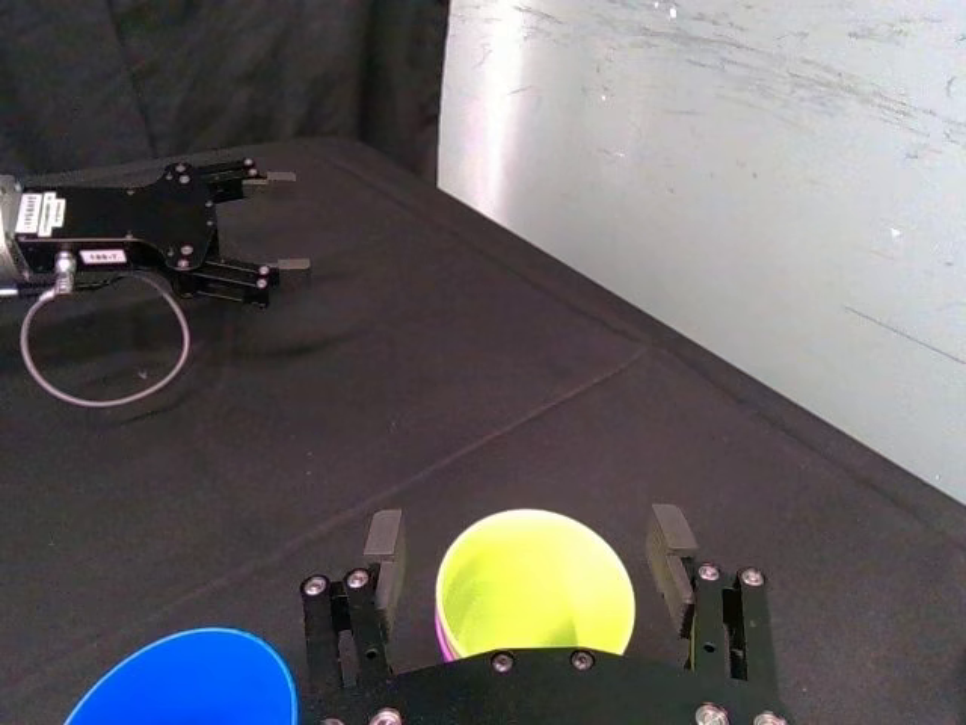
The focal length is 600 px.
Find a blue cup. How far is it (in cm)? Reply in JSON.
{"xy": [213, 675], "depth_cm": 19.5}
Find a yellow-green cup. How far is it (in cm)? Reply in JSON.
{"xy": [529, 577], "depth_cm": 23.0}
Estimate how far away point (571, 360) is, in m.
0.442
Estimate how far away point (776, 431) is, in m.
0.394
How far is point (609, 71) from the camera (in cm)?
76.8
